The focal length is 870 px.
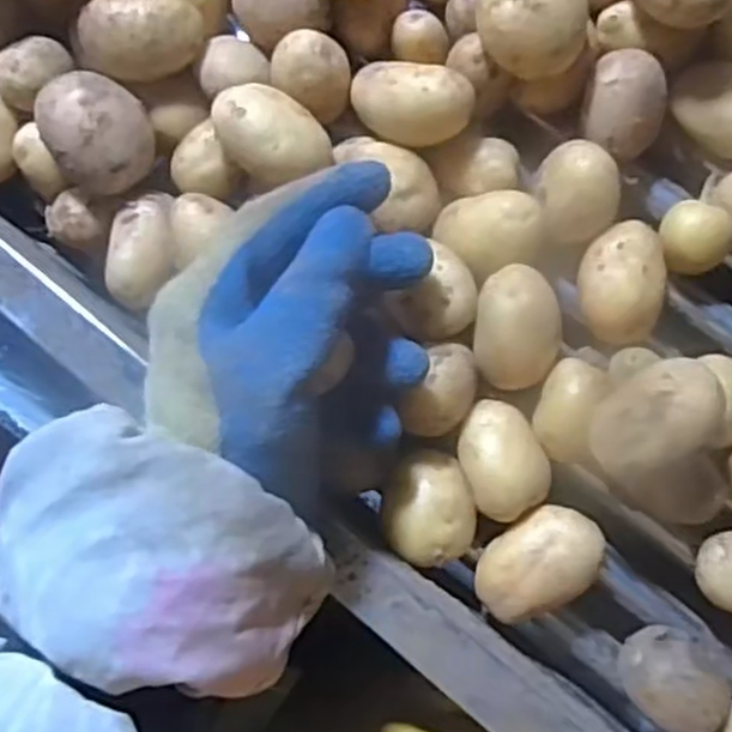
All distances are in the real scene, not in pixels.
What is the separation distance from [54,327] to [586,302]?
0.235 m

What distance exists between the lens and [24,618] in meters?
0.282

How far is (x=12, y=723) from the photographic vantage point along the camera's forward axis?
0.267 m

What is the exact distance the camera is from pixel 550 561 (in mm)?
371

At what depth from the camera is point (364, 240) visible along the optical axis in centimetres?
32.1

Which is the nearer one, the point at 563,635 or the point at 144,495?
the point at 144,495

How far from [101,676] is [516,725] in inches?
6.54

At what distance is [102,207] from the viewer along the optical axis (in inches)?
16.23

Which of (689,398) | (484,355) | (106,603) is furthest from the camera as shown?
(484,355)

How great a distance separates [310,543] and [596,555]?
131 mm

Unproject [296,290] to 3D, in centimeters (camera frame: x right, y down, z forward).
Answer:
(-2.4, -2.7, 30.8)

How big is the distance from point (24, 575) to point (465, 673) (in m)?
0.176

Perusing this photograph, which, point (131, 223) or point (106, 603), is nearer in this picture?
point (106, 603)

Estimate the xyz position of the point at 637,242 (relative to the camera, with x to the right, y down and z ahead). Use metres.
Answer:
(0.119, -0.054, 0.384)

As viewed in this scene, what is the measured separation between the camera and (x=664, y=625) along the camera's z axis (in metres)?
0.380

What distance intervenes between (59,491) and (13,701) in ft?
0.218

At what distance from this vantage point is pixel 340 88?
0.405 meters

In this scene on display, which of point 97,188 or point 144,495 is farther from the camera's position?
point 97,188

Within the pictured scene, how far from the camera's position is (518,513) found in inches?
14.91

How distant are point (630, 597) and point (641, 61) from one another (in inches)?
9.35

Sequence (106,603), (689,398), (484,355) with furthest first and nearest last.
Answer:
(484,355), (689,398), (106,603)

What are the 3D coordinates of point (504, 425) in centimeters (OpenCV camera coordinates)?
(6.1, 2.6, 38.0)

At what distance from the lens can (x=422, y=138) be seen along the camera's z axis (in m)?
0.390
